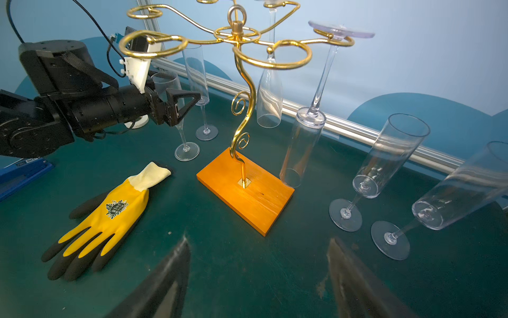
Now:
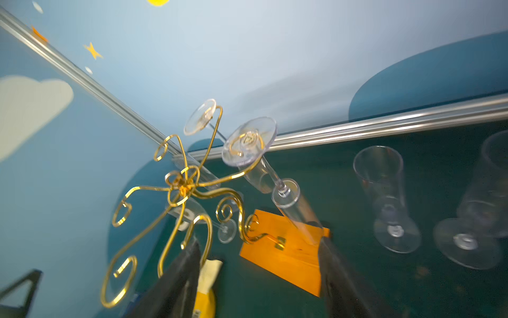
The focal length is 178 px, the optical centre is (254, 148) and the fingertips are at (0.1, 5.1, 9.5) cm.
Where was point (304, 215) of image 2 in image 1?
[303, 156]
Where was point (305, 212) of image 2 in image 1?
[304, 156]
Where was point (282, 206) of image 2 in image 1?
[306, 125]
